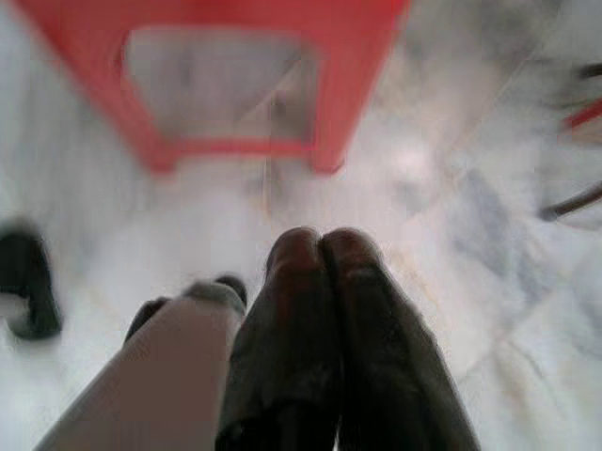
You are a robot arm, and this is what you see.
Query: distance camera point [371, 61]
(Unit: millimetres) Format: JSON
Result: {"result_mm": 288}
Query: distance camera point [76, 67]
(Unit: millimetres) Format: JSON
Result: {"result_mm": 285}
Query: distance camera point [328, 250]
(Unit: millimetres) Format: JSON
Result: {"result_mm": 81}
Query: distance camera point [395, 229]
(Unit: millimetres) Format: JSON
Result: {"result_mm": 652}
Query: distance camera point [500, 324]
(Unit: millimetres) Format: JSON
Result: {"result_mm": 664}
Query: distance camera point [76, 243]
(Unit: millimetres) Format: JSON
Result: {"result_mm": 600}
